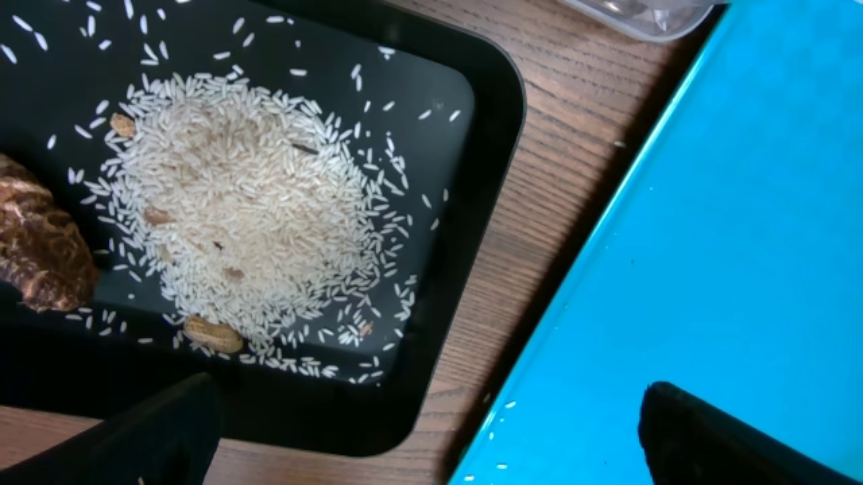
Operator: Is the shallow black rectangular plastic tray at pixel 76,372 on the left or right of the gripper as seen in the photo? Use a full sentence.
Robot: From the hand's current position, the shallow black rectangular plastic tray at pixel 76,372 is to the left.
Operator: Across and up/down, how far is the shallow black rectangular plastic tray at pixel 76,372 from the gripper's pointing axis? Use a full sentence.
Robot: In the gripper's frame, pointing the fingers straight at the shallow black rectangular plastic tray at pixel 76,372 calls for a shift of 163 mm left and 69 mm down.
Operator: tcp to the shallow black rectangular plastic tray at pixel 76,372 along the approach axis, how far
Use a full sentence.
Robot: Moving straight along its axis, the tool tip reaches the level of the shallow black rectangular plastic tray at pixel 76,372 after 82 mm.
